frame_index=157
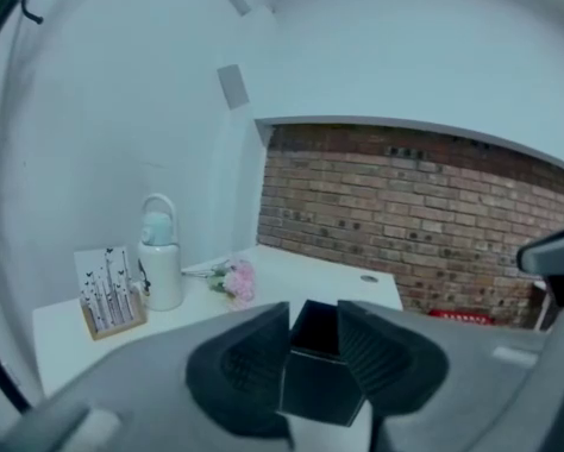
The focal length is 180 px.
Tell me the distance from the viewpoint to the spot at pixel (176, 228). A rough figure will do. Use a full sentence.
From the lens, the spot at pixel (176, 228) is about 32 cm away.
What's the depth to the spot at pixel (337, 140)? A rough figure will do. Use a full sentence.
In camera coordinates, the spot at pixel (337, 140) has a depth of 83 cm.
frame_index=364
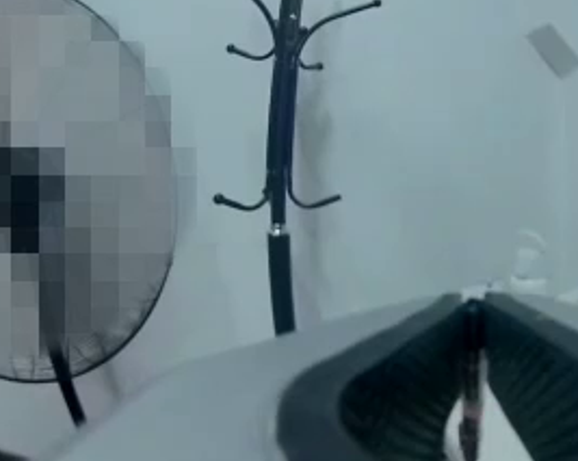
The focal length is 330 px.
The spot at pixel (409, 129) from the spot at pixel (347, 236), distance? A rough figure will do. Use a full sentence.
The distance from the spot at pixel (409, 129) to the spot at pixel (347, 236) is 36 cm.
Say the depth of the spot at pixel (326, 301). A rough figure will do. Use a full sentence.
The distance from the camera to the spot at pixel (326, 301) is 99 cm.
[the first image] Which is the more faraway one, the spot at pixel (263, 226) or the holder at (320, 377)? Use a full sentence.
Of the spot at pixel (263, 226) and the holder at (320, 377), the one sitting further away is the spot at pixel (263, 226).
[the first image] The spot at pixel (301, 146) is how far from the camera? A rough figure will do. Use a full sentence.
The depth at the spot at pixel (301, 146) is 92 cm.
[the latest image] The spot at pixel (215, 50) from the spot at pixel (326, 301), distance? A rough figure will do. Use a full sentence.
The vector from the spot at pixel (215, 50) to the spot at pixel (326, 301) has a length of 75 cm.
